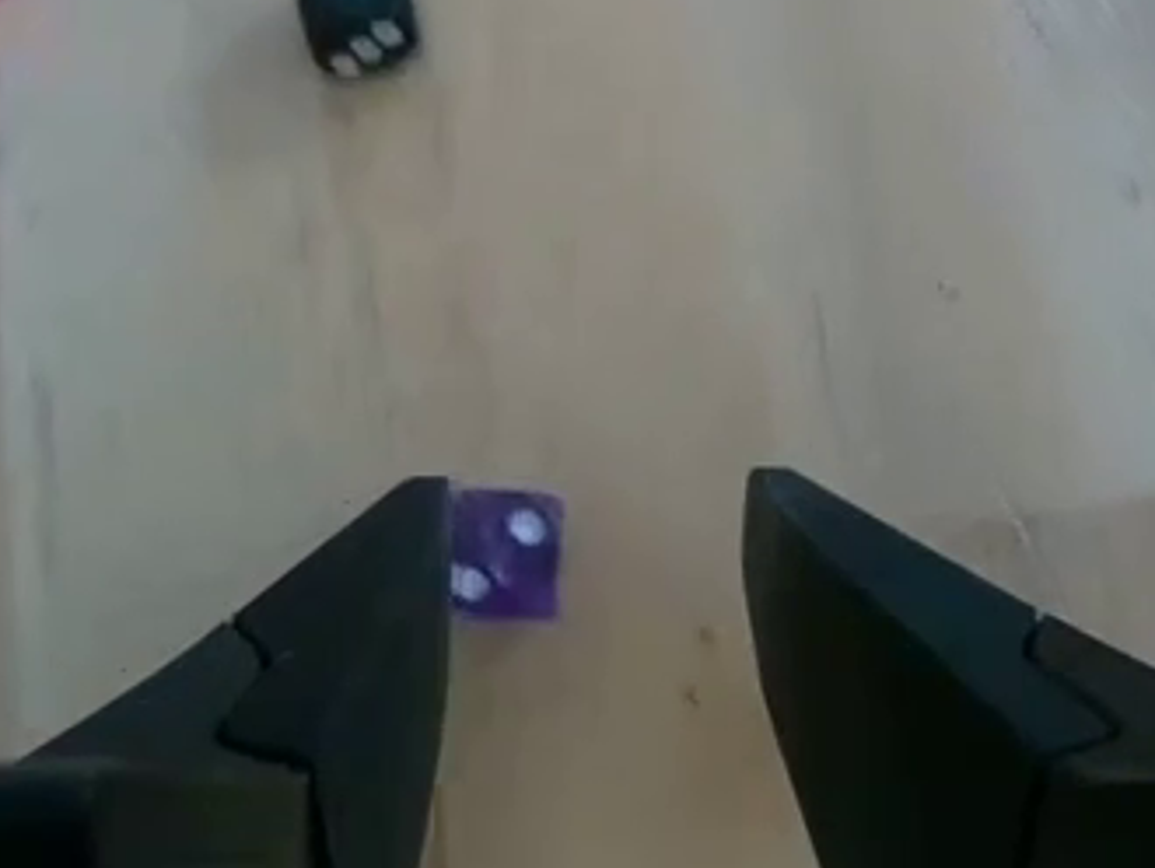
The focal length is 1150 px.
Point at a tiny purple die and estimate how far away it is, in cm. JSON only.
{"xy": [509, 554], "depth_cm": 11.7}
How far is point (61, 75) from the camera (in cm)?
14.8
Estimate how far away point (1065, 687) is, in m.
0.067
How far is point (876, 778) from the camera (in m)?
0.083
